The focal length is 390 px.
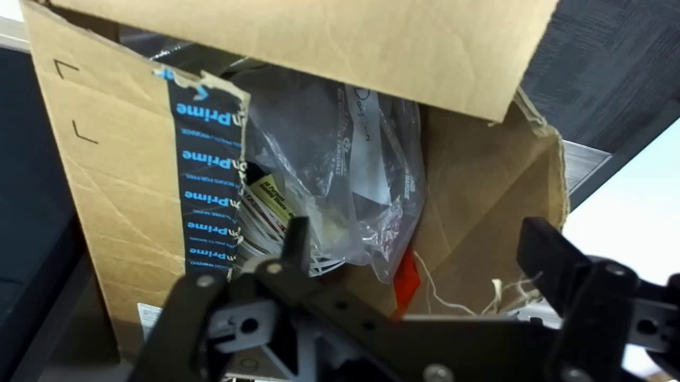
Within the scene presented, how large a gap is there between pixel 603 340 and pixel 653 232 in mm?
2196

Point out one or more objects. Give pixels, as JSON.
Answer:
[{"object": "box", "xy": [122, 196]}]

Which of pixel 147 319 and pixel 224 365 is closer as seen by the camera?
pixel 224 365

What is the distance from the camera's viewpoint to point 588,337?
8.2cm

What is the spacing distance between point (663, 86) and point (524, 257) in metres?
1.845

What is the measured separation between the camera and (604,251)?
6.452 ft

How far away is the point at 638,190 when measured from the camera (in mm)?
1813

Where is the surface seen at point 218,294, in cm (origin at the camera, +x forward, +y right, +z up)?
(10.3, -3.3, -2.7)

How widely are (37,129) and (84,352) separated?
8.27 inches

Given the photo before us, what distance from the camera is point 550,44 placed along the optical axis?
1.404 metres

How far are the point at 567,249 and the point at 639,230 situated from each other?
2160 mm

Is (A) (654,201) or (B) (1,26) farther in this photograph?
(A) (654,201)

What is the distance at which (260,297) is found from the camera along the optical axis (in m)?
0.111

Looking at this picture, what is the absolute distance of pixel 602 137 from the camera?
1.723 metres

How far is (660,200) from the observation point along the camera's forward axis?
1.749 metres

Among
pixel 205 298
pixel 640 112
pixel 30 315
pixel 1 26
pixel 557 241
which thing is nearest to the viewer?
pixel 205 298

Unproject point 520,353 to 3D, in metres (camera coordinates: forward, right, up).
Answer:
(0.086, 0.039, -0.036)

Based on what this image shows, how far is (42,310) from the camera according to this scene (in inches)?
11.23
